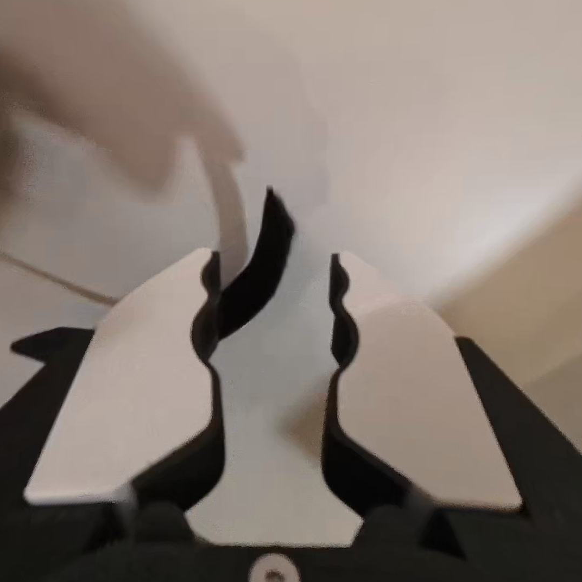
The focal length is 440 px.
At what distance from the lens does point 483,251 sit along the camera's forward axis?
185 millimetres

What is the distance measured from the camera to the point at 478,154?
0.543 feet

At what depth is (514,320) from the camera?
0.203 metres

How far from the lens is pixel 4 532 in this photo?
2.29 inches

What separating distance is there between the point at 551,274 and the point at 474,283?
32 millimetres

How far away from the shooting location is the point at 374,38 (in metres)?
0.145

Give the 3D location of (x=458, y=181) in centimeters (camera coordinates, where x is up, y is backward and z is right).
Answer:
(4.3, -17.0, 6.5)

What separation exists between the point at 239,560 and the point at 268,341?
0.509 ft

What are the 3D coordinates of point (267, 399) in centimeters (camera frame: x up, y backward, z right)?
(-5.5, -22.7, -1.2)

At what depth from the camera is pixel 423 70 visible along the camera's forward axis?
0.151 metres

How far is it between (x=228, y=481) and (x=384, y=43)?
0.235m

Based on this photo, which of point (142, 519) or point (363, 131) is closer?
point (142, 519)

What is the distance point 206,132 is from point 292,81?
36mm

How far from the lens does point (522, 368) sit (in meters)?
0.216

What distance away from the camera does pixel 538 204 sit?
0.175m
